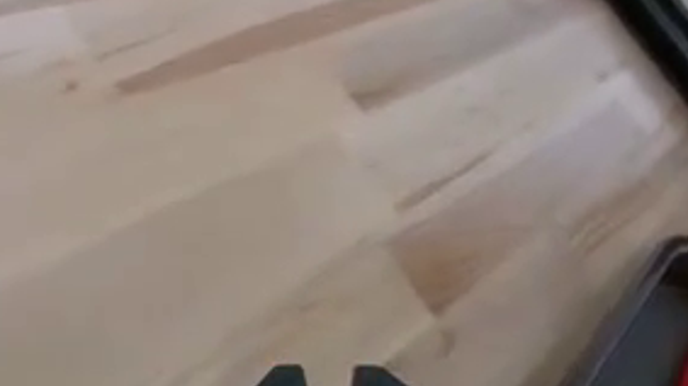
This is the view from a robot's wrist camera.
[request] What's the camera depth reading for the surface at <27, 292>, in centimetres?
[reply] The camera sees the surface at <27, 292> at a depth of 22.2 cm.
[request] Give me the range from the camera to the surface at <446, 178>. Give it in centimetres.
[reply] Relative to the camera, the surface at <446, 178> sits at a depth of 37.8 cm.
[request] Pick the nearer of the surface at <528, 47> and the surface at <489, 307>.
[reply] Between the surface at <528, 47> and the surface at <489, 307>, the one more in the foreground is the surface at <489, 307>.
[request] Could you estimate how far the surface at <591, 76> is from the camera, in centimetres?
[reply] Along the camera's viewing axis, the surface at <591, 76> is 53.6 cm out.
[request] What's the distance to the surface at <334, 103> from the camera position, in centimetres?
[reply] The range from the camera to the surface at <334, 103> is 35.7 cm.
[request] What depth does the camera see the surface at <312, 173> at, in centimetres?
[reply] The surface at <312, 173> has a depth from the camera of 32.3 cm.
